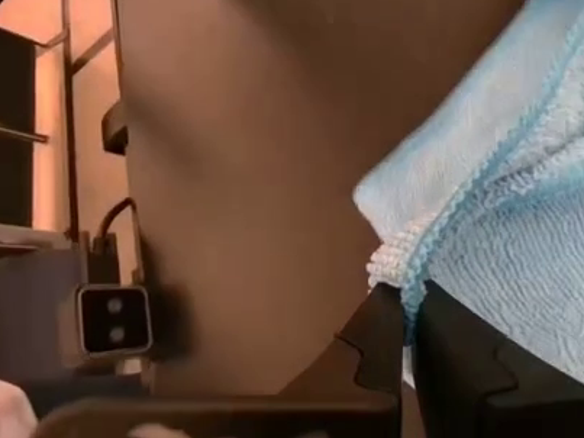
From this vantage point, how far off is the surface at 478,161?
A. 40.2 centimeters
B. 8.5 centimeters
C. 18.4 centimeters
C

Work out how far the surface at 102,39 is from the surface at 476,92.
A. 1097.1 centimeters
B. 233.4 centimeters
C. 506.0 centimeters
B

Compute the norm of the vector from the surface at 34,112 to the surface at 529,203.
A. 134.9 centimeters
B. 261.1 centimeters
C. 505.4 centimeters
B

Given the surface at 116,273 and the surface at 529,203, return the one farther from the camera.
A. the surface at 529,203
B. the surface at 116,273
B

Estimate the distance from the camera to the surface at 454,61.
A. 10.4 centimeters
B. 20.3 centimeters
B

